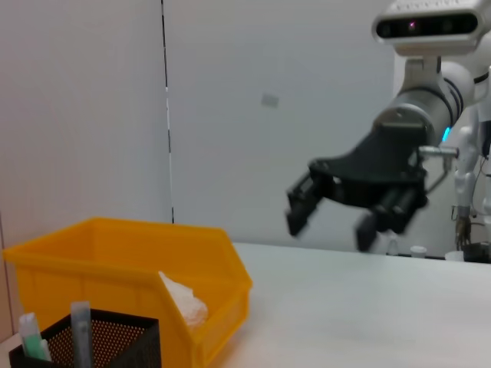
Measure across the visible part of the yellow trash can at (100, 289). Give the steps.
True size ≈ 23.4 cm
Edges: (18, 283), (247, 302)
Size in pixels = √((247 − 18)² + (302 − 283)²) = 230 px
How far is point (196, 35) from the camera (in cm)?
83.6
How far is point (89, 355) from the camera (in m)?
0.34
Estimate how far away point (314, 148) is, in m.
0.80
